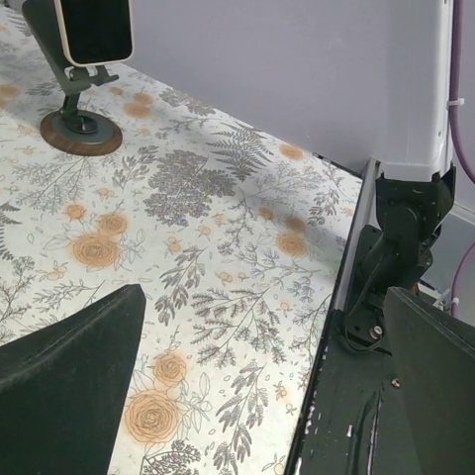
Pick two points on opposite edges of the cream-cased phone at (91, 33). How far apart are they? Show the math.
Real size ≈ 7.3 cm
Endpoints: (60, 33), (132, 33)
Size in pixels = 132 − 60 = 72 px
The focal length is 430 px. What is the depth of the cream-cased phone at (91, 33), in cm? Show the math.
Distance from the camera = focal length × real size ÷ size in pixels = 430 × 7.3 ÷ 72 = 43.6 cm
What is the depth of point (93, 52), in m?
0.453
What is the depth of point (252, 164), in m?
0.610
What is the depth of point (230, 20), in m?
0.684
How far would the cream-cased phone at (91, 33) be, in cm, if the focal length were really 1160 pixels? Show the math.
Distance from the camera = focal length × real size ÷ size in pixels = 1160 × 7.3 ÷ 72 = 117.6 cm
